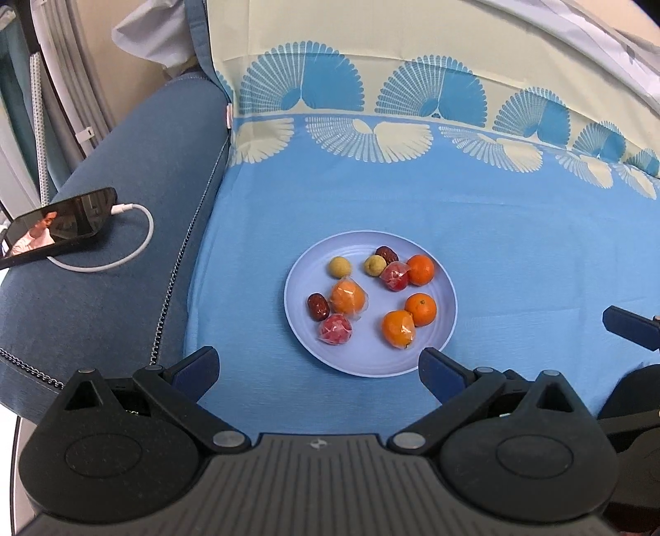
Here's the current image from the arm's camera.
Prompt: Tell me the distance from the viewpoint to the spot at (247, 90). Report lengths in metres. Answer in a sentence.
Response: In camera coordinates, the spot at (247, 90) has a depth of 0.551 metres.

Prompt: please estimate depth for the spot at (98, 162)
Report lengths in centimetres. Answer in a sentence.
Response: From the lens, the spot at (98, 162) is about 31.6 centimetres away.

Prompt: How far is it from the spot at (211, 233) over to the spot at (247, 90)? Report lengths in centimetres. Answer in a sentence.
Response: A straight line from the spot at (211, 233) to the spot at (247, 90) would be 35.3 centimetres long.

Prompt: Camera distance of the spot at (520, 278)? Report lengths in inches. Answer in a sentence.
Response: Along the camera's viewing axis, the spot at (520, 278) is 15.1 inches out.

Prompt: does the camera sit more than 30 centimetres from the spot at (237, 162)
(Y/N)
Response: Y.

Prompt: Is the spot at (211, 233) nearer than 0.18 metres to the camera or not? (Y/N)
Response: N.

